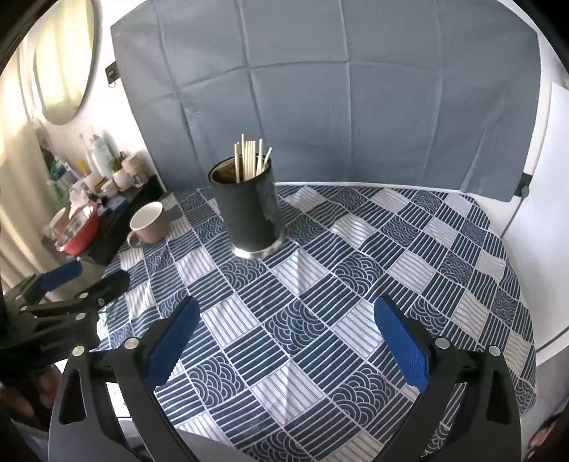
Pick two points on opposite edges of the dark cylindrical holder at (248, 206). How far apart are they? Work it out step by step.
Actual size ≈ 10.1 cm
Edge pixels: (220, 212), (278, 201)
Apparent size = √((278 - 220)² + (212 - 201)²) = 59 px
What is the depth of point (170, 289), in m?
0.383
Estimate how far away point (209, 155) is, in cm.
54.3
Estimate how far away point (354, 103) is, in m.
0.382
